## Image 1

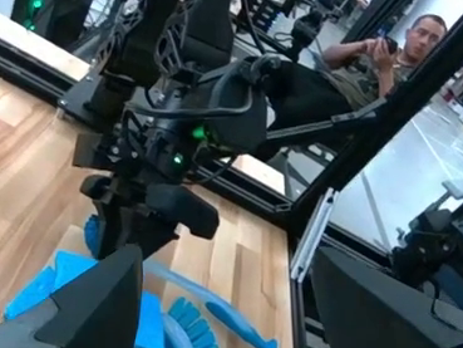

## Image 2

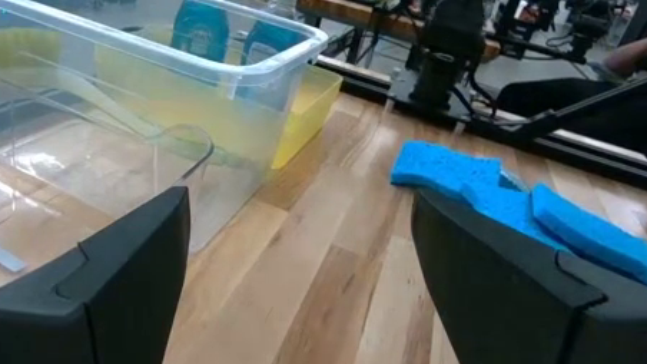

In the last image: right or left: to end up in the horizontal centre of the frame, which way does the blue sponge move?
Left.
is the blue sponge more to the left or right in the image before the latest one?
Left.
